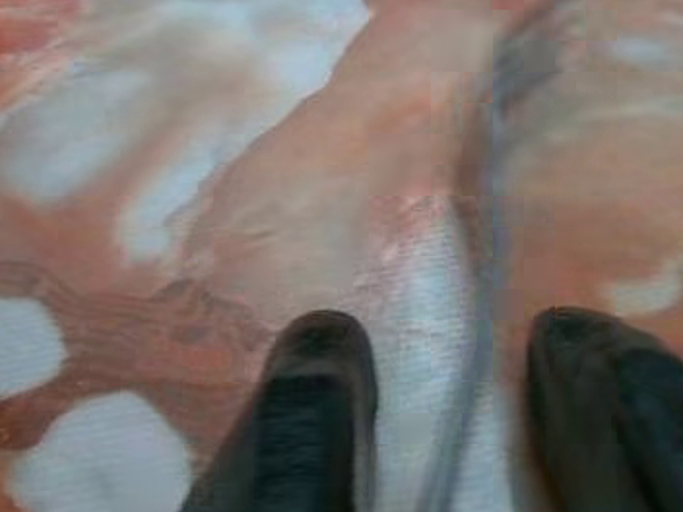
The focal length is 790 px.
<question>How distant is the point at column 373, row 127 from the point at column 37, row 388? Use inches. Digits only.</question>
<answer>3.1</answer>
<question>Given the point at column 222, row 334 and the point at column 520, row 158, return the one closer to the camera.</question>
<answer>point at column 222, row 334</answer>
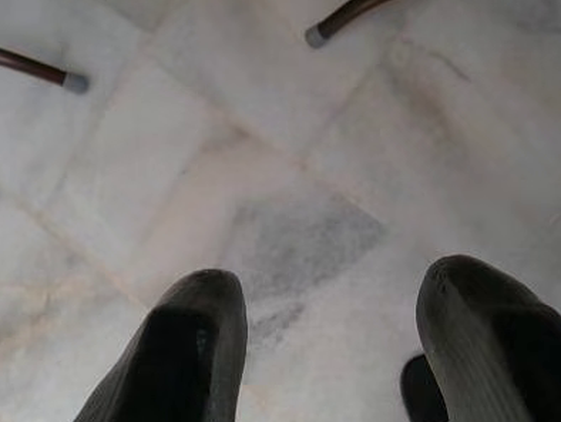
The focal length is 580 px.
<question>How distant is the point at column 211, row 33 from the point at column 103, row 130? Use inches. Digits only.</question>
<answer>7.9</answer>
<question>Given the point at column 211, row 33 and the point at column 131, row 354, return the one closer to the camera.</question>
<answer>point at column 131, row 354</answer>
